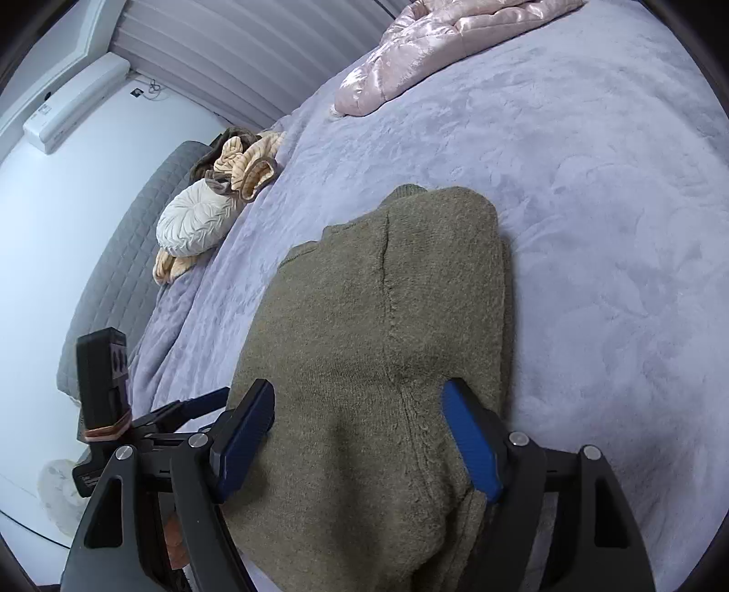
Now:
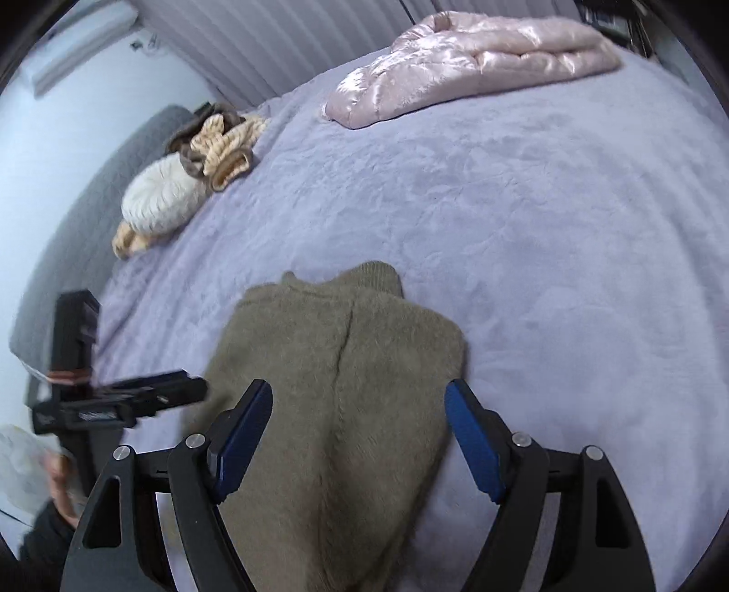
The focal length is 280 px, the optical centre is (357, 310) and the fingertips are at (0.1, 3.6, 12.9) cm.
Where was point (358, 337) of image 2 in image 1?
[396, 234]
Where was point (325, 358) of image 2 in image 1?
[369, 264]
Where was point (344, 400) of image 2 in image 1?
[394, 297]
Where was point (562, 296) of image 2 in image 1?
[580, 163]
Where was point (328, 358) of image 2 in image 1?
[372, 262]
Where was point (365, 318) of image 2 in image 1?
[399, 215]
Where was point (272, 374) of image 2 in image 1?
[311, 298]
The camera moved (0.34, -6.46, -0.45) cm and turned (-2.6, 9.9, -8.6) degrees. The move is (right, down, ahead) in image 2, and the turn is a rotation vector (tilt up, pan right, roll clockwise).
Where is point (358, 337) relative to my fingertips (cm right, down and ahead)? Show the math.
Match in image 1: (396, 234)
Lens distortion: small
Without the rotation = (396, 234) rotated by (2.6, -9.9, 8.6) degrees = (360, 224)
Parallax in y = 224 - 337 = -113 px
Pixels from centre = 224 - 310 = -86 px
Depth = (focal length * move down - pixels from centre * move ahead) / parallax = (280 * (-6.46) - (-86) * (-0.45)) / (-113) = (-1808.8 - 38.7) / (-113) = -1847.5 / (-113) = 16.3 cm
Right of the camera = (x - centre x) * depth / focal length = (358 - 357) * 16.3 / 280 = 0.1 cm
Down from the camera = (y - centre y) * depth / focal length = (337 - 310) * 16.3 / 280 = 1.6 cm
Offset = (right, down, depth) - fingertips = (0.1, 1.6, 16.3) - (0.1, 3.6, 12.9) = (0.0, -2.0, 3.4) cm
If I closed now, would that point be between the fingertips? no
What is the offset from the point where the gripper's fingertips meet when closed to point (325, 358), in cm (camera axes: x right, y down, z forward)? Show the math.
Match in image 1: (369, 264)
Lens distortion: small
Without the rotation = (369, 264) rotated by (2.6, -9.9, 8.6) degrees = (328, 249)
Parallax in y = 249 - 358 = -109 px
Pixels from centre = 249 - 310 = -61 px
Depth = (focal length * move down - pixels from centre * move ahead) / parallax = (280 * (-6.46) - (-61) * (-0.45)) / (-109) = (-1808.8 - 27.45) / (-109) = -1836.25 / (-109) = 16.8 cm
Right of the camera = (x - centre x) * depth / focal length = (325 - 357) * 16.8 / 280 = -1.9 cm
Down from the camera = (y - centre y) * depth / focal length = (358 - 310) * 16.8 / 280 = 2.9 cm
Offset = (right, down, depth) - fingertips = (-1.9, 2.9, 16.8) - (0.1, 3.6, 12.9) = (-2.0, -0.7, 3.9) cm
If I closed now, would that point be between the fingertips? no
